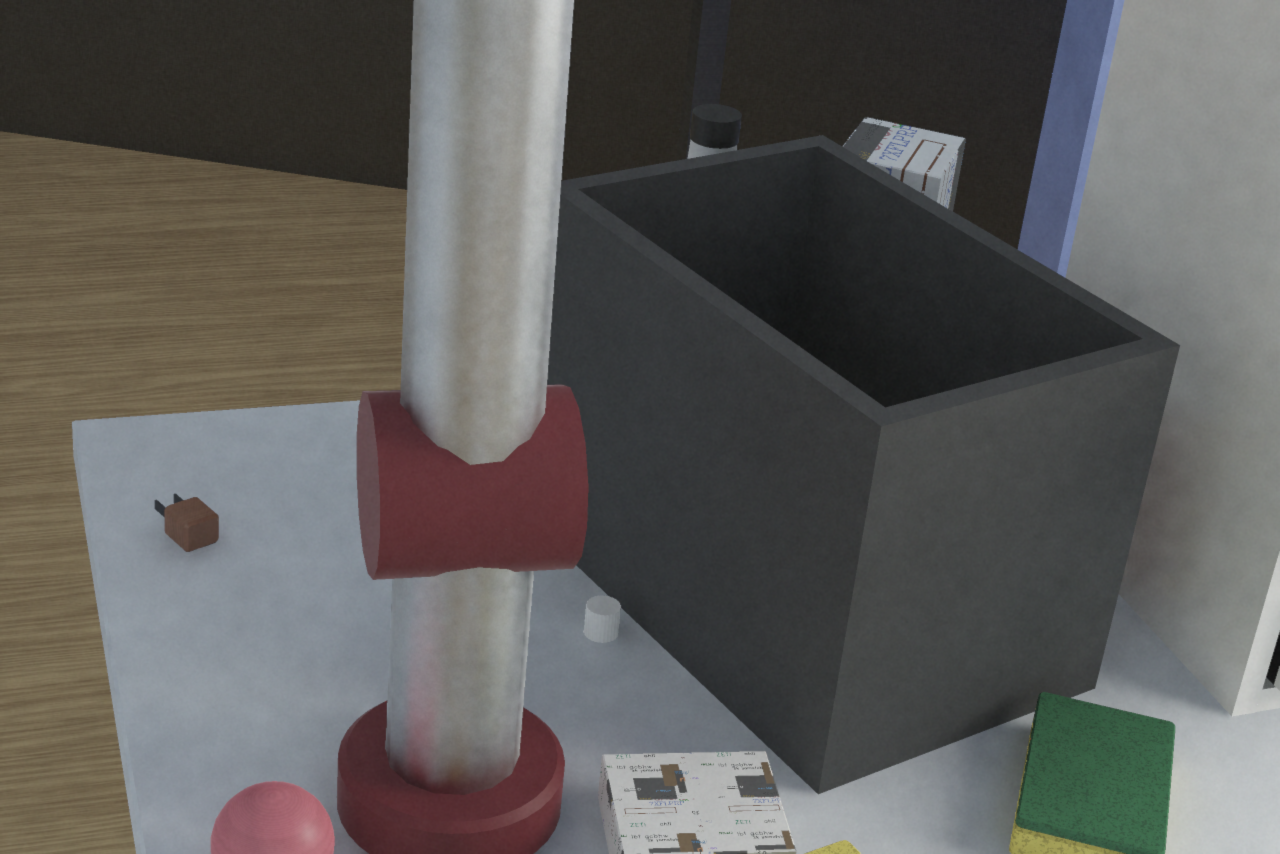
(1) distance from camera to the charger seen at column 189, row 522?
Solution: 121.3 cm
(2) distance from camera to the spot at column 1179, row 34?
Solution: 116.5 cm
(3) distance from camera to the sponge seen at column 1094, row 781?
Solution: 107.4 cm
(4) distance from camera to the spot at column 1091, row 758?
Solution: 109.1 cm
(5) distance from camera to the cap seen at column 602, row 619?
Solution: 117.5 cm
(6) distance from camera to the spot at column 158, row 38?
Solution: 382.5 cm
